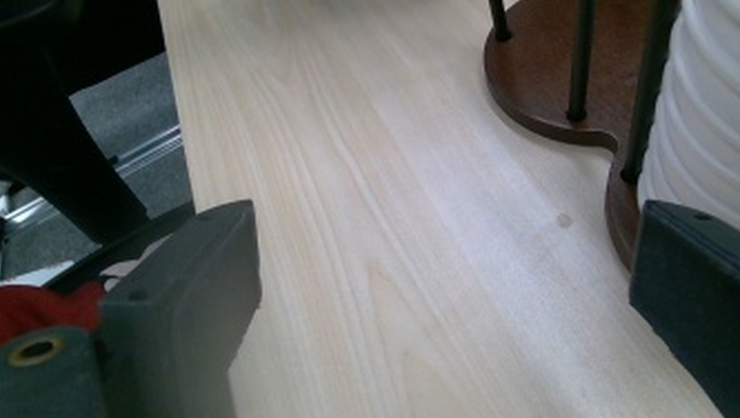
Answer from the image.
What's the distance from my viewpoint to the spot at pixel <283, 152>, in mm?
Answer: 263 millimeters
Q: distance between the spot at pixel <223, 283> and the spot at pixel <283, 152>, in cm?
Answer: 18.5 centimeters
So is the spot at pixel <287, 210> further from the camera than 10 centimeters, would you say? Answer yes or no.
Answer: yes
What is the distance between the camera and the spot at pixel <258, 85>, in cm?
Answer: 30.0 centimeters
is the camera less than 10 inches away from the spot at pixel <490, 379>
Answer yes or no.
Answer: yes
